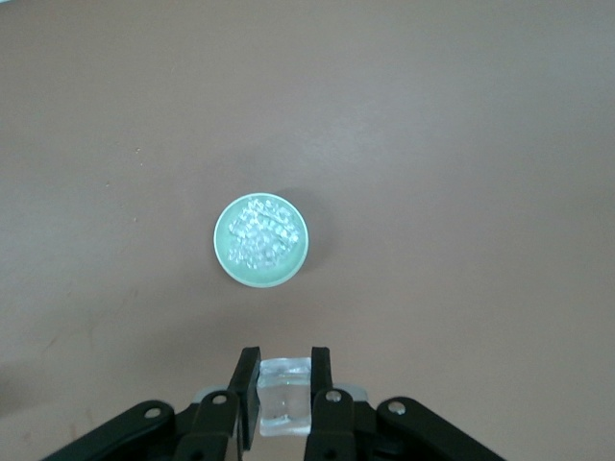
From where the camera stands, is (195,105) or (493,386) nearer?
(195,105)

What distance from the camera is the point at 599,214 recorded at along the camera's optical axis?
0.587 meters

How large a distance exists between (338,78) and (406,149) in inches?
5.84

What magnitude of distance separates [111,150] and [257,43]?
0.885ft

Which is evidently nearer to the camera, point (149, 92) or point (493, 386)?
point (149, 92)

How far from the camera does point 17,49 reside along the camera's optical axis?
0.538 meters

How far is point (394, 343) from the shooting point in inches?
23.69

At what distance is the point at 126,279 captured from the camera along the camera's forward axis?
0.579 meters

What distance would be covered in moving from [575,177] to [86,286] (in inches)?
30.95

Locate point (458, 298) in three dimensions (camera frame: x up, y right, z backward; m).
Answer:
(-0.107, 0.240, -0.596)

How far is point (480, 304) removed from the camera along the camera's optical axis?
23.56 inches

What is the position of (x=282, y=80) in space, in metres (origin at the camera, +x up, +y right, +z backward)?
(0.226, -0.041, -0.552)

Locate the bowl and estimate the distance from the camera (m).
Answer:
[260, 239], 0.553 m

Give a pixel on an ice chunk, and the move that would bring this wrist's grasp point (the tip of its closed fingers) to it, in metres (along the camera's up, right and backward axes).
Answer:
(283, 399), offset (-0.006, 0.001, 0.018)

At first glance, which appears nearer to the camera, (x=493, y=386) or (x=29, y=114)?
(x=29, y=114)

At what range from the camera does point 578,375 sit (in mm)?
617

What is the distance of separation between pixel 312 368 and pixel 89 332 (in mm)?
581

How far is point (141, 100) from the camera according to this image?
0.551 m

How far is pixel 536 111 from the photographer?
56.7 centimetres
